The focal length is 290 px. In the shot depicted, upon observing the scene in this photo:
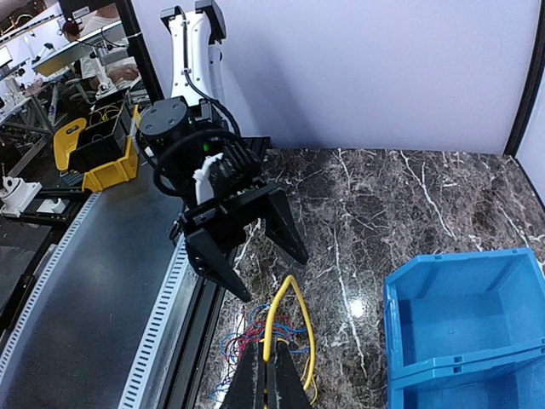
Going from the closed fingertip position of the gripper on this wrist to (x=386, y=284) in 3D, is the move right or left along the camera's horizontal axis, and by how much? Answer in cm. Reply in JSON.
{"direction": "right", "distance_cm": 17.8}

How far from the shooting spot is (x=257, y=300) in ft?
1.53

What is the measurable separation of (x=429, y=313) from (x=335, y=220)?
25.4cm

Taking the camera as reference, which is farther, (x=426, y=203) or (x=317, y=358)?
(x=426, y=203)

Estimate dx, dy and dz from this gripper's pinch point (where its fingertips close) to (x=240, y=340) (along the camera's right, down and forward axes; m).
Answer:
(-0.037, 0.157, 0.324)

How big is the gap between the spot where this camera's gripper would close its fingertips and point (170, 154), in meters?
0.24

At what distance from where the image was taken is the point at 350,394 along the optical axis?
0.34 metres

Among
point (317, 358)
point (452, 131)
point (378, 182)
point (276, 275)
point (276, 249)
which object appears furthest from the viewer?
point (452, 131)

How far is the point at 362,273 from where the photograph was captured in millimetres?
471

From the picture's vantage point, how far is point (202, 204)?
28.7 cm

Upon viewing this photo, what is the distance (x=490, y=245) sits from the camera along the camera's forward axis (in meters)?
0.45

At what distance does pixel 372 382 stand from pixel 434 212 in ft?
1.18

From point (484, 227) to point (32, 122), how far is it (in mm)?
4014

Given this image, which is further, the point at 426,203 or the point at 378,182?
the point at 378,182

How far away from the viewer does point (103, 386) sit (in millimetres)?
377

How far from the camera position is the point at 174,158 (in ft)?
0.97

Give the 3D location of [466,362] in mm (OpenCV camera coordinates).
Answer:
(224, 174, 238)

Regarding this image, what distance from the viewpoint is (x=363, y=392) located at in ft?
1.10

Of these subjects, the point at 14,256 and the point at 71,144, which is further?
the point at 71,144

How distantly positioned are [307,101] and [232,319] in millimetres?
528

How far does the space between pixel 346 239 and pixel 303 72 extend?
39.8cm

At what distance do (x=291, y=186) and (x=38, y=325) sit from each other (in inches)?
25.91

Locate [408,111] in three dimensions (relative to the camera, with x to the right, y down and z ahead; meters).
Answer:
(0.364, -0.238, 0.652)

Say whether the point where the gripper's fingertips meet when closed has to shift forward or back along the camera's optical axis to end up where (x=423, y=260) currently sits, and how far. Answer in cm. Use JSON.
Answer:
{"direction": "forward", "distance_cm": 24.8}

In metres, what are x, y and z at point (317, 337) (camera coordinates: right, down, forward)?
(0.080, 0.201, 0.407)

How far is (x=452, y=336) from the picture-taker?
352 millimetres

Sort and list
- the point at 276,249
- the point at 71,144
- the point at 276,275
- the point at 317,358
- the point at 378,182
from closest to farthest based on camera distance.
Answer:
1. the point at 317,358
2. the point at 276,275
3. the point at 276,249
4. the point at 378,182
5. the point at 71,144
